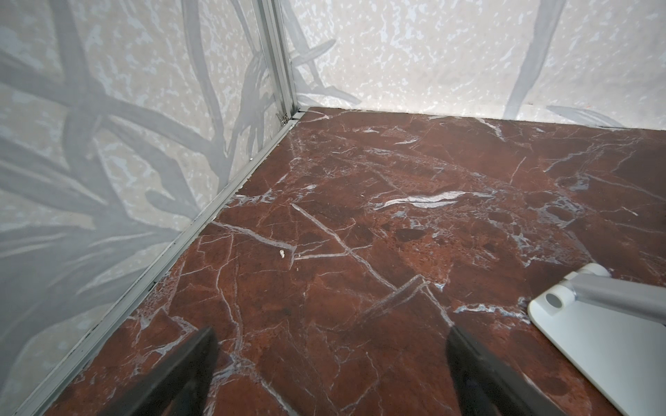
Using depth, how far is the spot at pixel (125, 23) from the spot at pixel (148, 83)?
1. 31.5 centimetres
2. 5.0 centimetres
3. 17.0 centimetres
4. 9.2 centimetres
2
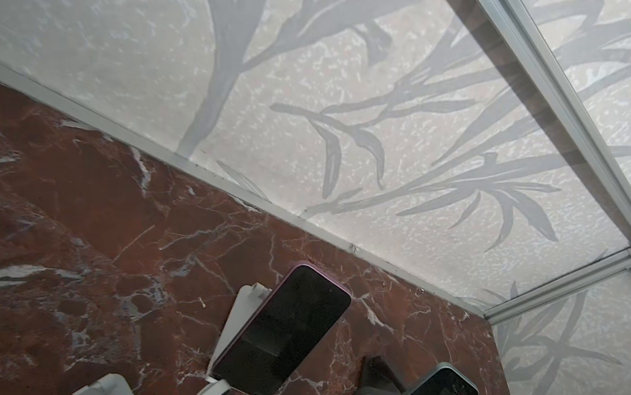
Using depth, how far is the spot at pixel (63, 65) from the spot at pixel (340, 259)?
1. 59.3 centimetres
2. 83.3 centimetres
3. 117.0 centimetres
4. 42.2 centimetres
4
